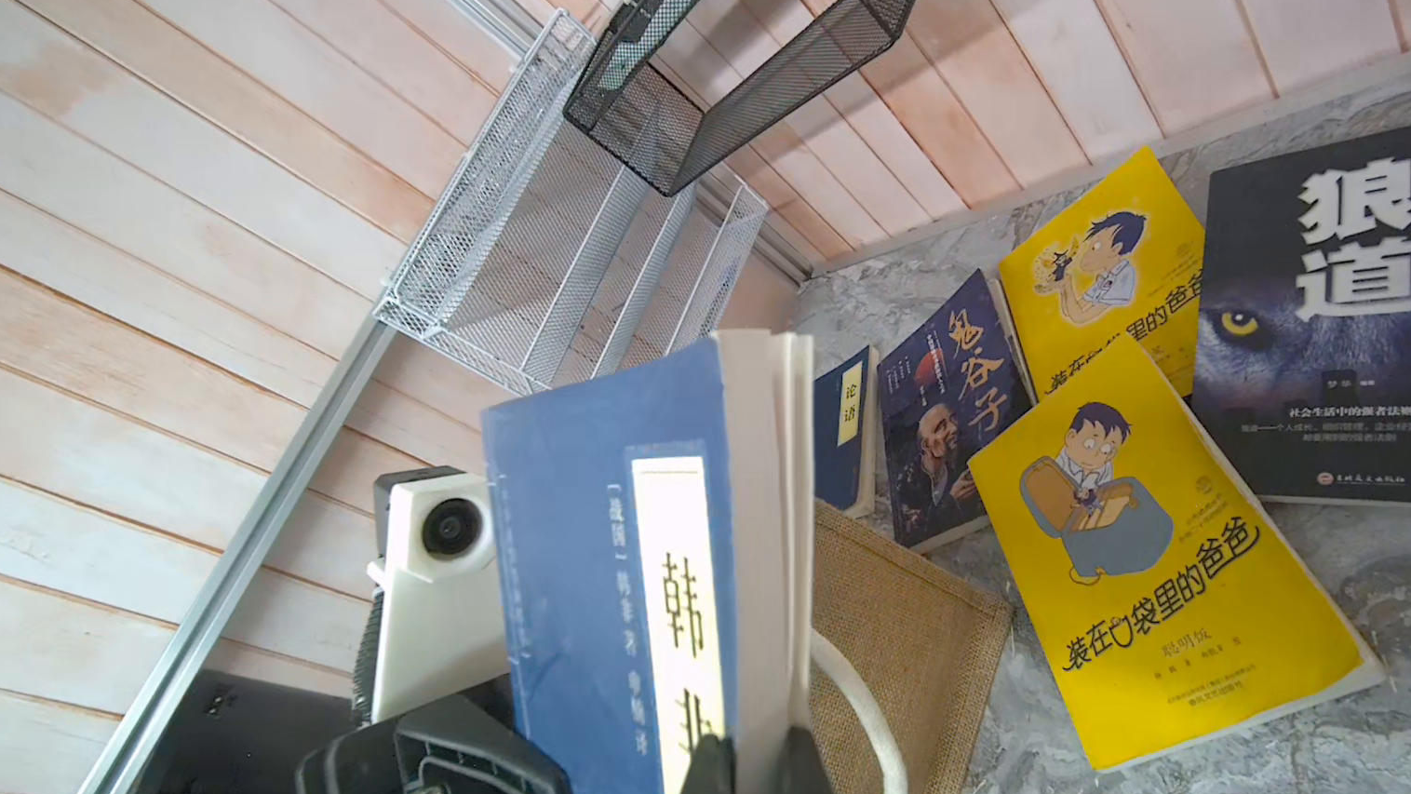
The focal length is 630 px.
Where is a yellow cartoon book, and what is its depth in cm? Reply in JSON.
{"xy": [1194, 635], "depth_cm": 34.5}
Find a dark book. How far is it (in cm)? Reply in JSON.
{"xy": [846, 413], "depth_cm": 68.9}
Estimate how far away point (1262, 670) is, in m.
0.315
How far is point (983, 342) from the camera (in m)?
0.561
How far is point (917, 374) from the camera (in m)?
0.619
